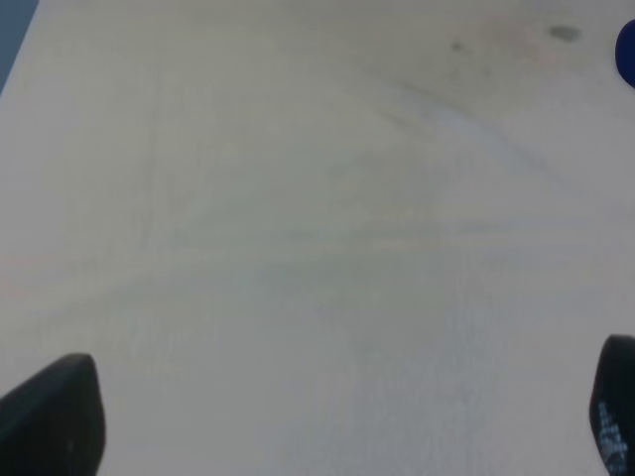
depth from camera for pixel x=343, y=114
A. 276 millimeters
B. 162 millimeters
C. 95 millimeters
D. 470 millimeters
D.
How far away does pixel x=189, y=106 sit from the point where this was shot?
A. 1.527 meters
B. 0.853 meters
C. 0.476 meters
C.
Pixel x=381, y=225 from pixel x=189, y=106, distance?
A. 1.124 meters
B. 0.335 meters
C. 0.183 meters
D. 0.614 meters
C.
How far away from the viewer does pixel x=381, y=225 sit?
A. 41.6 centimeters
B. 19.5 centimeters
A.
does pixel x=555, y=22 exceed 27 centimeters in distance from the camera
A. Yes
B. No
A.
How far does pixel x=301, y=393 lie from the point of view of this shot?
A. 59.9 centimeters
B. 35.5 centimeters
B.
